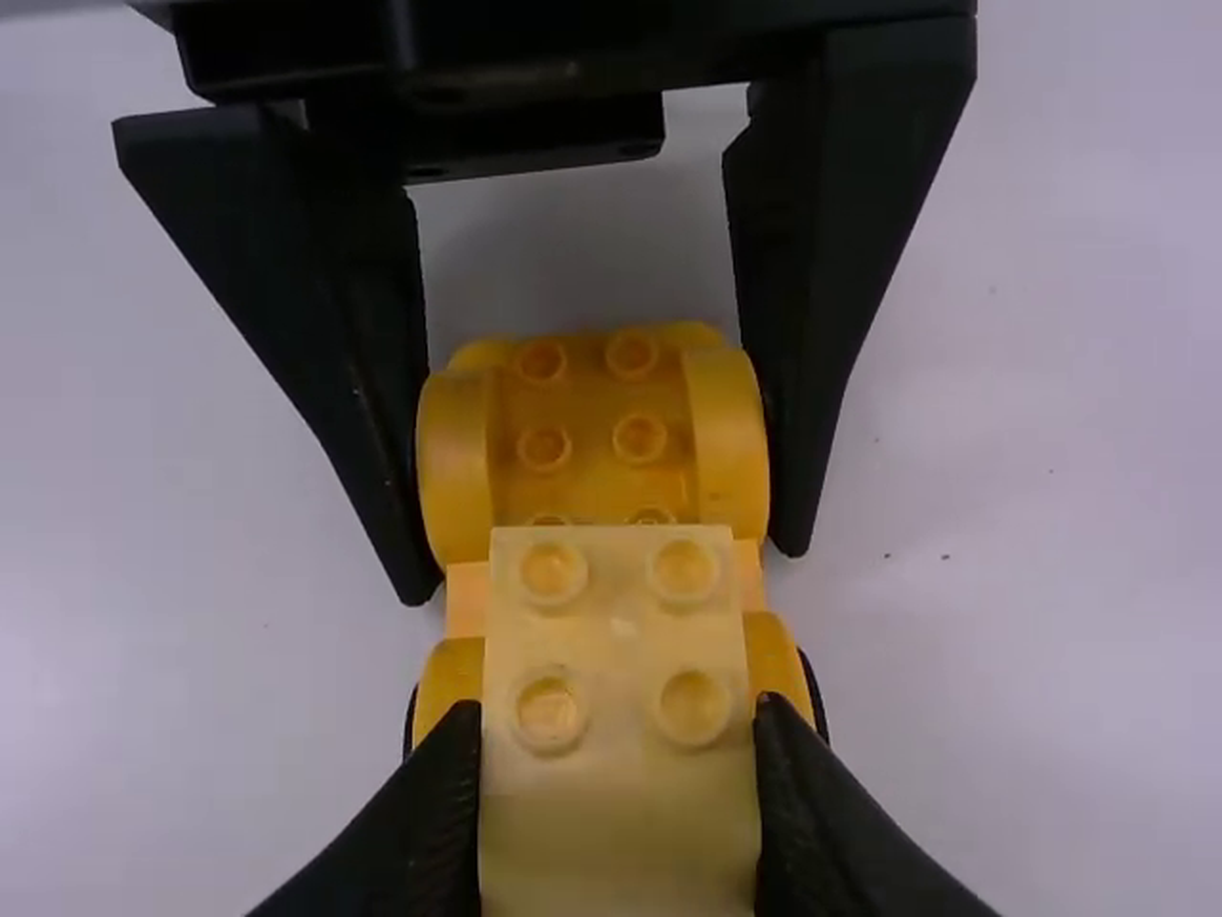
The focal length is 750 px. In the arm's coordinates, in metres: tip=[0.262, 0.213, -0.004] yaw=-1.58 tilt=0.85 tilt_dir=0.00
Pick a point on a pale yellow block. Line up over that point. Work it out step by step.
Pale yellow block: pixel (621, 640)
Where the gripper would land: (618, 741)
Gap right in the image ≈ 0.001 m
Gap up in the image ≈ 0.012 m
Image right, in the arm's axes = (cos(yaw), sin(yaw)) = (cos(-1.58), sin(-1.58)) = (-0.009, -1.000)
Image up, in the arm's axes = (-sin(yaw), cos(yaw)) = (1.000, -0.009)
Move = gap right × image right + gap up × image up = 0.001 × (-0.009, -1.000) + 0.012 × (1.000, -0.009) = (0.012, -0.001) m
Goal = tip + move = (0.262, 0.213) + (0.012, -0.001) = (0.274, 0.212) m
Distance to move = √(0.012² + (-0.001)²) = 0.012 m
Lined up to begin with (within 0.02 m)? 0.012 < 0.02, so yes
